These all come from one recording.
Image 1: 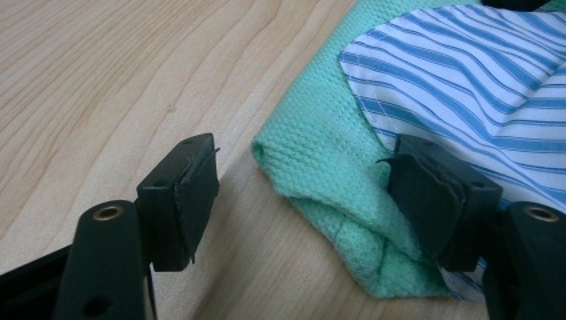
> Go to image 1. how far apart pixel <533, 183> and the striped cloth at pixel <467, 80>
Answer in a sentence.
The distance separating pixel <533, 183> and the striped cloth at pixel <467, 80> is roughly 0.041 metres.
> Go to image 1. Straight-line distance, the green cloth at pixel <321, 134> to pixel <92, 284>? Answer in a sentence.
The 3D distance between the green cloth at pixel <321, 134> and pixel <92, 284> comes to 0.068 metres.
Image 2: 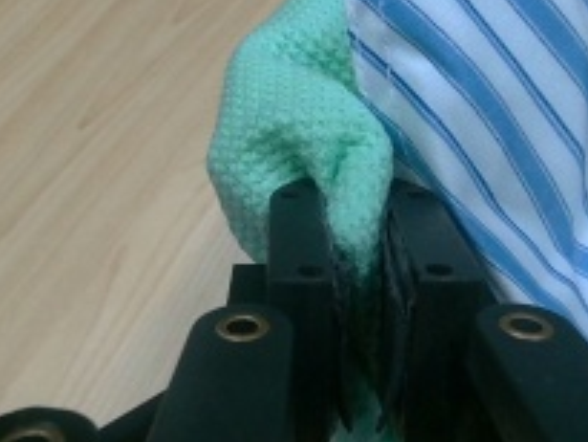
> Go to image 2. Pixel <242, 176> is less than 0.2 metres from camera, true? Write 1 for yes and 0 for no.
1
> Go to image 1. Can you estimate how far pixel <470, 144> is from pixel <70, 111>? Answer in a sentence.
The segment joining pixel <70, 111> and pixel <470, 144> has a length of 0.150 metres.
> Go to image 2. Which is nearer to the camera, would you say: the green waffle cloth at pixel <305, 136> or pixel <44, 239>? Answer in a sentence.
Comparing the green waffle cloth at pixel <305, 136> with pixel <44, 239>, the nearer to the camera is the green waffle cloth at pixel <305, 136>.
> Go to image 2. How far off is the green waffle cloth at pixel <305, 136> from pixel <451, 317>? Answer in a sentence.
A string stretched from pixel <451, 317> to the green waffle cloth at pixel <305, 136> would measure 0.033 metres.
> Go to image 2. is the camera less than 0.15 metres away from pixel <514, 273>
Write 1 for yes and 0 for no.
1
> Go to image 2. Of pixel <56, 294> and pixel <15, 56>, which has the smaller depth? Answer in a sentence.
Between pixel <15, 56> and pixel <56, 294>, the nearer to the camera turns out to be pixel <56, 294>.
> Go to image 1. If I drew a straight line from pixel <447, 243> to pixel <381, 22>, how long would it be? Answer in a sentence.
The distance of pixel <447, 243> from pixel <381, 22> is about 0.089 metres.
